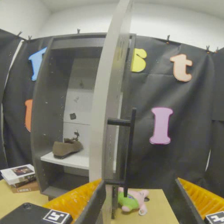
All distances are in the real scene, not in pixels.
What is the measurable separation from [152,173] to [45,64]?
1.10m

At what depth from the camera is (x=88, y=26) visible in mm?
1142

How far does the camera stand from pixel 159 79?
1027 millimetres

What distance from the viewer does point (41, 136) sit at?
61.6 cm

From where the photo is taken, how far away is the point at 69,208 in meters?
0.08

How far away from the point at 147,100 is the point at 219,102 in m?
0.56

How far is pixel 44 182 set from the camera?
601 millimetres

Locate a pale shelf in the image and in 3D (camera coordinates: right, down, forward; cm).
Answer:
(66, 161), at (-20.5, 24.0, 56.9)

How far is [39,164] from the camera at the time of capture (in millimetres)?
584

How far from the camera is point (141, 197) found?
27.07 inches

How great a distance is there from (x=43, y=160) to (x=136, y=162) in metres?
0.70

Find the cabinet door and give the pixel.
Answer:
(112, 96)

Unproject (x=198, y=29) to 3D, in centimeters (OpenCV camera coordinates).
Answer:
(78.7, -99.0, 100.0)

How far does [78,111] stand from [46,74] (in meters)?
0.31

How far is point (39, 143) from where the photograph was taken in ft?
1.96

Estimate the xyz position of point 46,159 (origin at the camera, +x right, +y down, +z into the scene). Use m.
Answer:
(-0.316, 0.239, 0.583)

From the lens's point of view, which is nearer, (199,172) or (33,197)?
(33,197)

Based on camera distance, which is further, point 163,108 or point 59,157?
point 163,108
